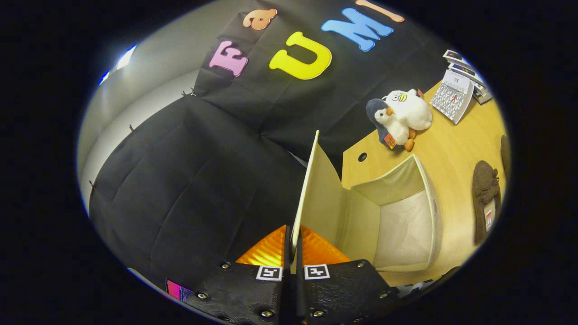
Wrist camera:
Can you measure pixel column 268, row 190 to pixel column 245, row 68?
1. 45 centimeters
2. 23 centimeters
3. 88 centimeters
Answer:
3
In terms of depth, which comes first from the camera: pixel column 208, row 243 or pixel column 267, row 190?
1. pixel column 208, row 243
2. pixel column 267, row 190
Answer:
1
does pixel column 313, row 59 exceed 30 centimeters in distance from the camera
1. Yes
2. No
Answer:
1
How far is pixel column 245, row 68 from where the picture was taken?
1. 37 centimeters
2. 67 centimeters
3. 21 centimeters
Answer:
2
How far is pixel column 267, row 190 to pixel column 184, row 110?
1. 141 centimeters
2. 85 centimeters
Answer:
2
